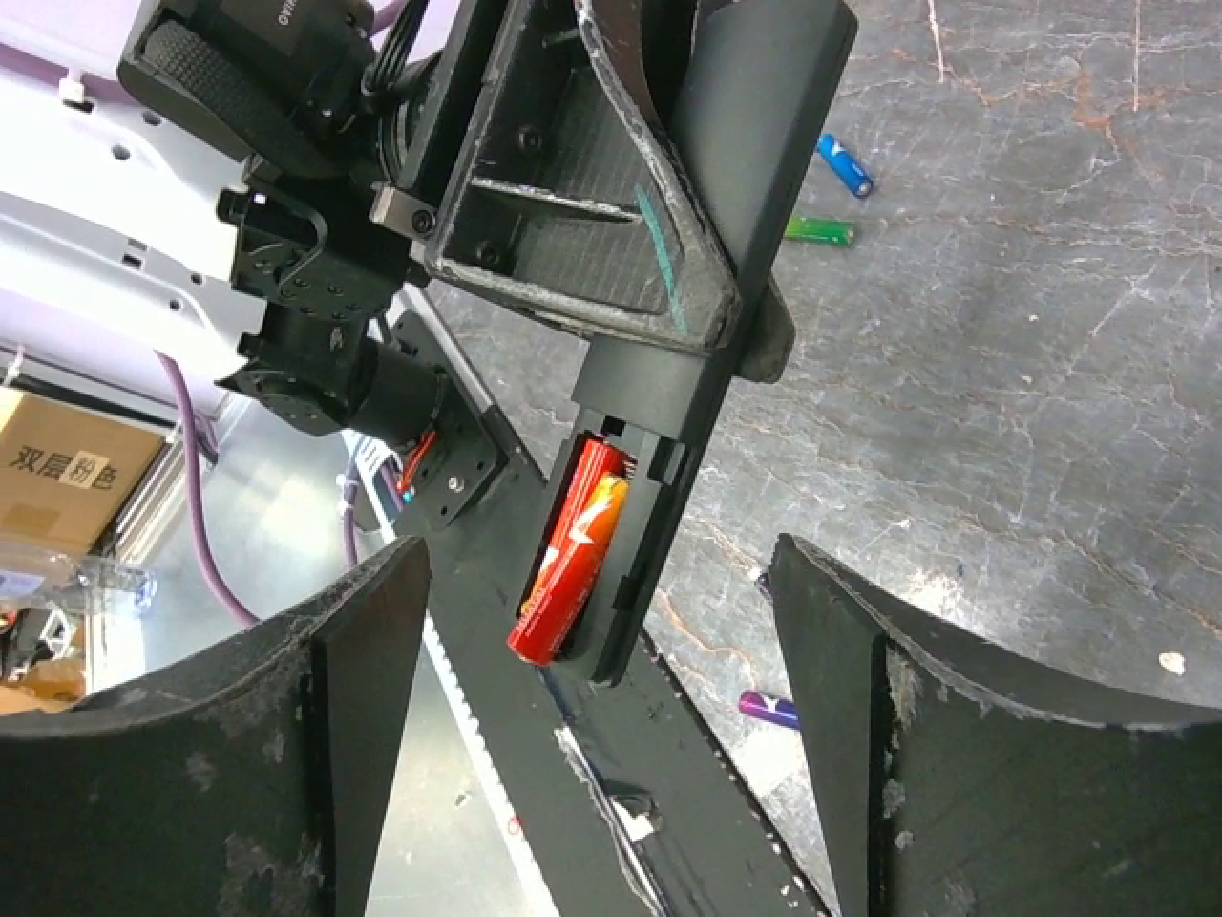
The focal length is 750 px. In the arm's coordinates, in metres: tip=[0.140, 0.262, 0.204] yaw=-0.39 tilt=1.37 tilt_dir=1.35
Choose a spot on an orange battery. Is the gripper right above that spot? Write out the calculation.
Orange battery: at (554, 606)
Going straight down, the gripper lands at: (618, 559)
Error right in the picture ≈ -0.013 m
Error up in the picture ≈ -0.008 m
Picture right, in the arm's axes = (cos(yaw), sin(yaw)) = (cos(-0.39), sin(-0.39)) = (0.925, -0.380)
Picture up, in the arm's axes = (-sin(yaw), cos(yaw)) = (0.380, 0.925)
Move = error right × picture right + error up × picture up = -0.013 × (0.925, -0.380) + (-0.008) × (0.380, 0.925) = (-0.015, -0.002) m
Target = tip + move = (0.140, 0.262) + (-0.015, -0.002) = (0.125, 0.260) m
Length of the move = √((-0.015)² + (-0.002)²) = 0.015 m
Lined up (within 0.02 m)? 0.015 < 0.02, so yes
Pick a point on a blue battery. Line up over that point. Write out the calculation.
Blue battery: at (837, 157)
Going straight down, the gripper lands at: (618, 559)
Error right in the picture ≈ 0.012 m
Error up in the picture ≈ 0.244 m
Picture right, in the arm's axes = (cos(yaw), sin(yaw)) = (cos(-0.39), sin(-0.39)) = (0.925, -0.380)
Picture up, in the arm's axes = (-sin(yaw), cos(yaw)) = (0.380, 0.925)
Move = error right × picture right + error up × picture up = 0.012 × (0.925, -0.380) + 0.244 × (0.380, 0.925) = (0.104, 0.221) m
Target = tip + move = (0.140, 0.262) + (0.104, 0.221) = (0.244, 0.483) m
Length of the move = √(0.104² + 0.221²) = 0.244 m
Already lined up (within 0.02 m)? 0.244 ≥ 0.02, so no
